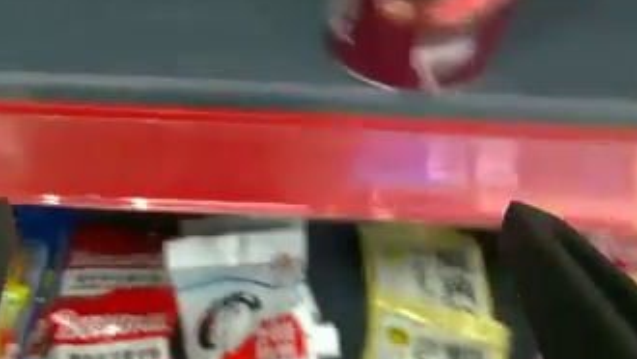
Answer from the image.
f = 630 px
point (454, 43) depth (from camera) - 244 millimetres
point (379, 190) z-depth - 252 millimetres
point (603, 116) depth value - 262 millimetres
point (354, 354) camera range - 628 millimetres
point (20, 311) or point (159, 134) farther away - point (20, 311)
